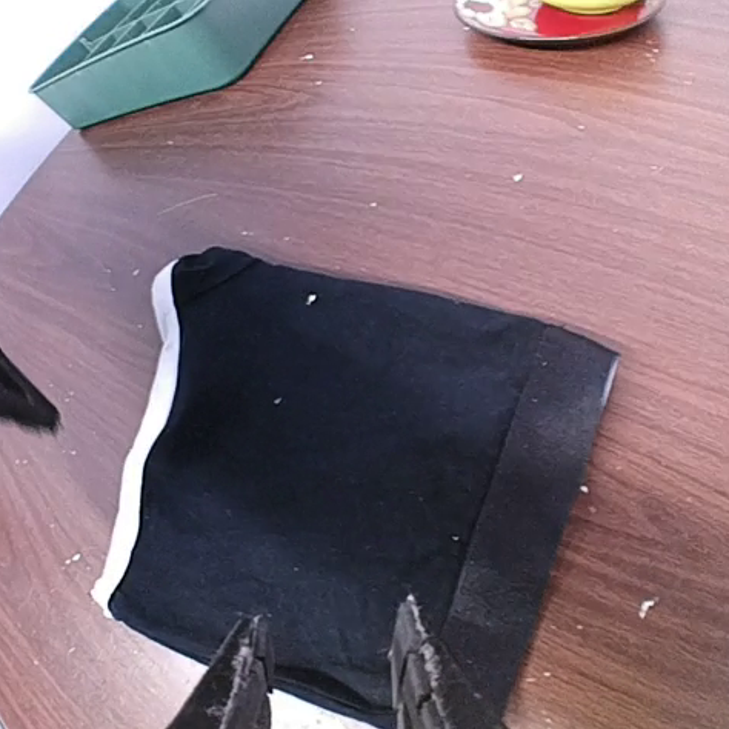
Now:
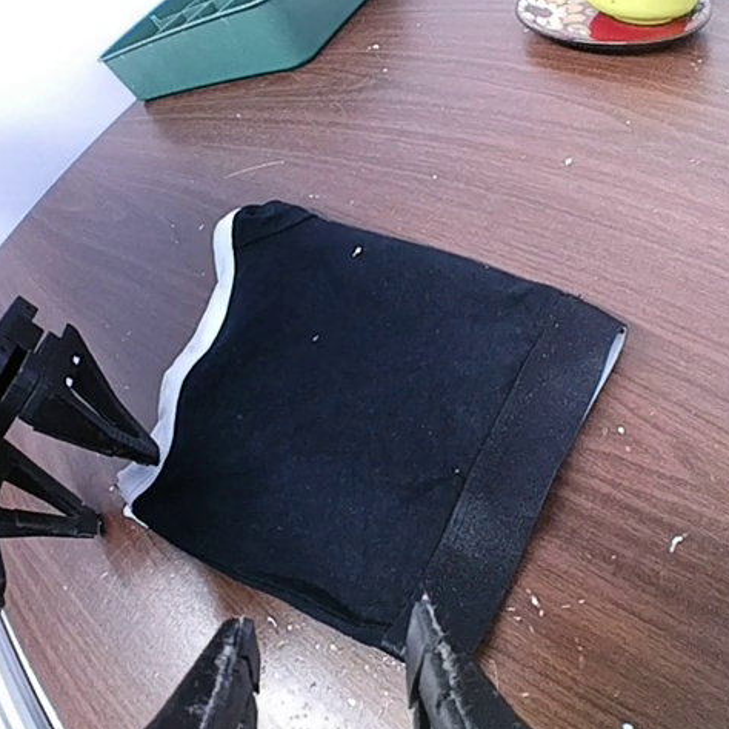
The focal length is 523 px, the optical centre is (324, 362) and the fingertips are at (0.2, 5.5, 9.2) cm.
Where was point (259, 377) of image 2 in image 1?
[223, 450]
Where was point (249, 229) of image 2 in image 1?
[190, 283]
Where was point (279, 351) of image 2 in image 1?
[240, 419]
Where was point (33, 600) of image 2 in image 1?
[7, 674]
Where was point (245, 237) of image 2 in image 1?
[186, 292]
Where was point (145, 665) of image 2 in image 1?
out of view
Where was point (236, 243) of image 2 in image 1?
[177, 300]
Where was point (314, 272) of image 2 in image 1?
[267, 326]
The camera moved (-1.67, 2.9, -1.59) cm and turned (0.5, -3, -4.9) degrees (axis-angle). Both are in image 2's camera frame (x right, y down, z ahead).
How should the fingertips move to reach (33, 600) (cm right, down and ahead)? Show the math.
Match in image 1: (7, 674)
Lens distortion: too large to triangulate
Depth by eye ≈ 25.6 cm
Right of the camera ≈ -17.4 cm
Down from the camera ≈ 14.2 cm
Offset = (right, down, depth) - fingertips = (-17.4, 14.2, 25.6) - (0.2, 5.5, 9.2) = (-17.6, 8.7, 16.4) cm
Between the fingers? no
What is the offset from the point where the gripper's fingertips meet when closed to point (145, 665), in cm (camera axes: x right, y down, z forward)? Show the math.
Match in image 1: out of view, so can't triangulate
Depth by eye ≈ 20.9 cm
Right of the camera ≈ -8.5 cm
Down from the camera ≈ 14.3 cm
Offset = (right, down, depth) - fingertips = (-8.5, 14.3, 20.9) - (0.2, 5.5, 9.2) = (-8.7, 8.8, 11.7) cm
Between the fingers? no
